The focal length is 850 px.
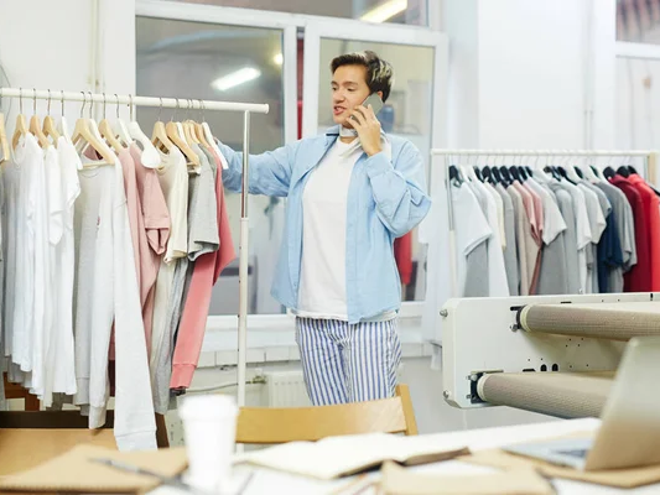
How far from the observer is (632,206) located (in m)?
3.64

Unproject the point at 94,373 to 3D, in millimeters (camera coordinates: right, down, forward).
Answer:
(-632, 337, 2277)

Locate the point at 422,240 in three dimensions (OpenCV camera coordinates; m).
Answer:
(0.40, -0.03, 3.69)

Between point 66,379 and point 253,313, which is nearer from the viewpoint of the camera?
point 66,379

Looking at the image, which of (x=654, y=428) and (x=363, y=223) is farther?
(x=363, y=223)

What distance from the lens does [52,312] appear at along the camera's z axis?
226 centimetres

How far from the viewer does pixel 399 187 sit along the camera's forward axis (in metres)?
2.57

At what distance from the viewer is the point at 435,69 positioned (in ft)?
13.7

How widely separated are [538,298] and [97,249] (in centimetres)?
121

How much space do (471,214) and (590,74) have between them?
4.30ft

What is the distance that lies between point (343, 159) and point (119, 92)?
113 centimetres

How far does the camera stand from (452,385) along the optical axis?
2.26 metres

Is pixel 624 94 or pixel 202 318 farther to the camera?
pixel 624 94

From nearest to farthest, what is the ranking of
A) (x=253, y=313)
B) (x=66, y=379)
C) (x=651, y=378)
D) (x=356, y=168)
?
1. (x=651, y=378)
2. (x=66, y=379)
3. (x=356, y=168)
4. (x=253, y=313)

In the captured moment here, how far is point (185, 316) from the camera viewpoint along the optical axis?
2.39 metres

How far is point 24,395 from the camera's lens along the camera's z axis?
2.63 m

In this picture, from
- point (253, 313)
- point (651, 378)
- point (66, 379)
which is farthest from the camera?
point (253, 313)

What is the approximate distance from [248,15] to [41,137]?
170cm

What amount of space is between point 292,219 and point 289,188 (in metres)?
0.18

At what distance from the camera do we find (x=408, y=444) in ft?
4.24

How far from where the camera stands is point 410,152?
2760 mm

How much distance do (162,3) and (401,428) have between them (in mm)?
2605

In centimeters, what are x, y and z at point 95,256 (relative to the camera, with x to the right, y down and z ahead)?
(-64, 3, 231)
